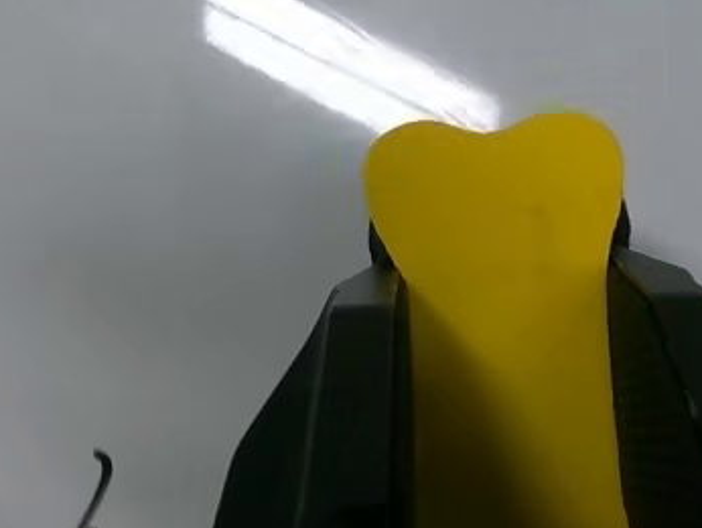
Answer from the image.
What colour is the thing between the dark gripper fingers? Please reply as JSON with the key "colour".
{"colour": "yellow"}
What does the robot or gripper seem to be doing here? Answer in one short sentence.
It seems to be holding an object between its fingers over a smooth surface.
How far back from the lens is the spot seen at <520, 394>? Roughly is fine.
90 millimeters
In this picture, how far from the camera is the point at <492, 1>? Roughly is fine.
127 millimeters
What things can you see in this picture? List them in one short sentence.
I can see dark gripper fingers, an object with a rounded, two-lobed end between them, a thin dark hooked item, and a shiny grey surface with a bright reflection.
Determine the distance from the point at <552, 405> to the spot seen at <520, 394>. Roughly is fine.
4 millimeters
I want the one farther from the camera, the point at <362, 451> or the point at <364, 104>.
the point at <364, 104>
